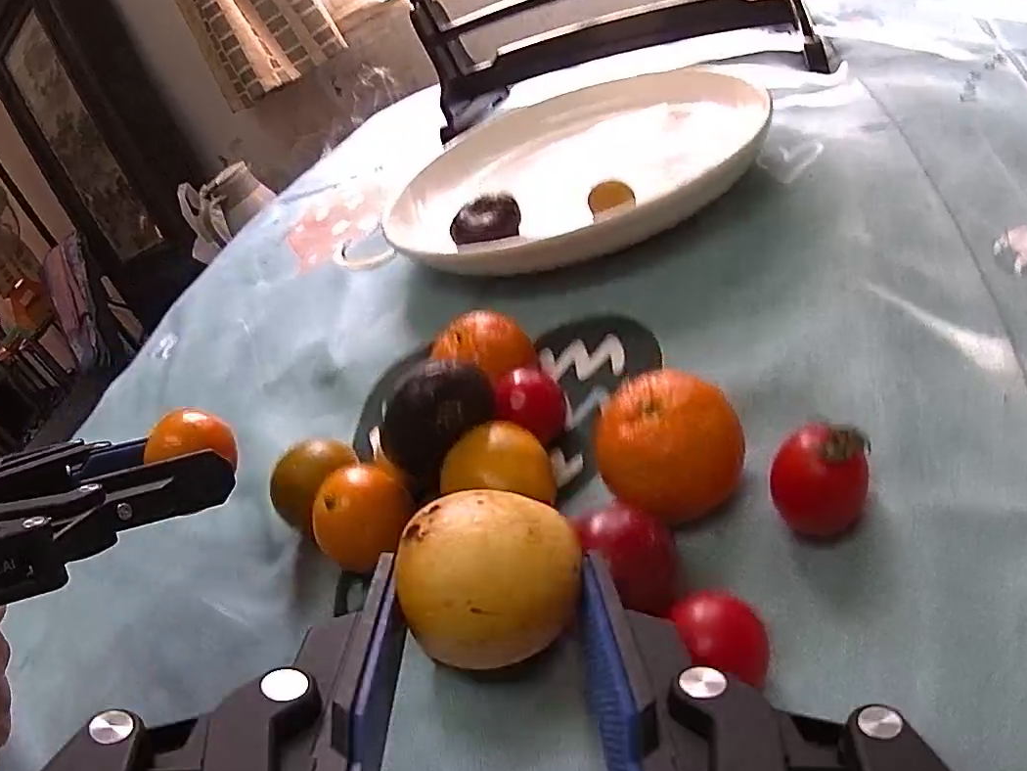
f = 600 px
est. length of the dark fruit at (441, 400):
0.043 m.
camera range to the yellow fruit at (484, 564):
0.103 m.
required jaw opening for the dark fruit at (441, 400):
0.027 m.
